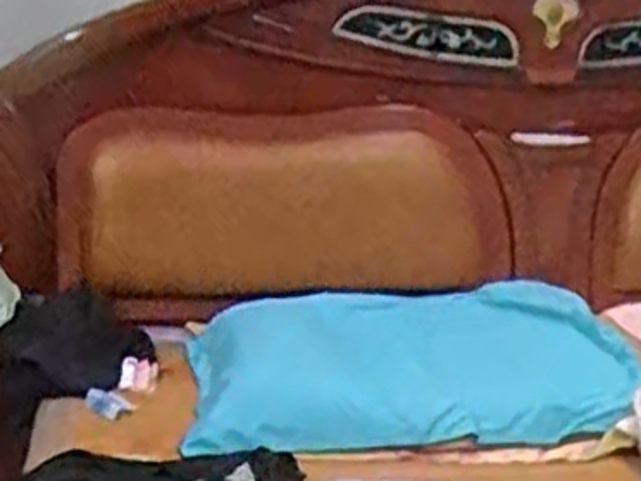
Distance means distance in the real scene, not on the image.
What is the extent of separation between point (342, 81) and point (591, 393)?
71.4 cm

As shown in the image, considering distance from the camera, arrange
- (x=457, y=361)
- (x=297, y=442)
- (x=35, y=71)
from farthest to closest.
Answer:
(x=35, y=71), (x=457, y=361), (x=297, y=442)

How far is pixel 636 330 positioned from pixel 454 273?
1.088ft

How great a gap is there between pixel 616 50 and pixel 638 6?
0.277ft

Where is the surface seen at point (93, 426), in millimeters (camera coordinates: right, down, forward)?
(-325, 267, 1492)

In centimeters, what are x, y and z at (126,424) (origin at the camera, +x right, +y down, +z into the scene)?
(-28.3, 26.9, 152.1)

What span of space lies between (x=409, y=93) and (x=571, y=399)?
2.149 feet

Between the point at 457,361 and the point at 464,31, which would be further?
the point at 464,31

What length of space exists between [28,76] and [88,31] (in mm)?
135

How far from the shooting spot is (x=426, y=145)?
1954 millimetres

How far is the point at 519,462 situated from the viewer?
148.8cm

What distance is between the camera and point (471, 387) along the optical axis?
1.607m

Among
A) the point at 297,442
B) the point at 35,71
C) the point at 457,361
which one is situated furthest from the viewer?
the point at 35,71

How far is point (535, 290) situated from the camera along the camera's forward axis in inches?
73.69

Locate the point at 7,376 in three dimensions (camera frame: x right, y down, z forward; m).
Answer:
(-0.497, 0.216, 1.647)

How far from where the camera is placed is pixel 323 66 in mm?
1901

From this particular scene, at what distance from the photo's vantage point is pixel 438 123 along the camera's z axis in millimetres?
1960

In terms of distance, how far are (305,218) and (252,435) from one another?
0.547m

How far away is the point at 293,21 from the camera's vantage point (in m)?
1.857

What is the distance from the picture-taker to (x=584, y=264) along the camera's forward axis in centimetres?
189.8

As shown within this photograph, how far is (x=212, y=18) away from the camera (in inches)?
71.58

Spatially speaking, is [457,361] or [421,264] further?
[421,264]
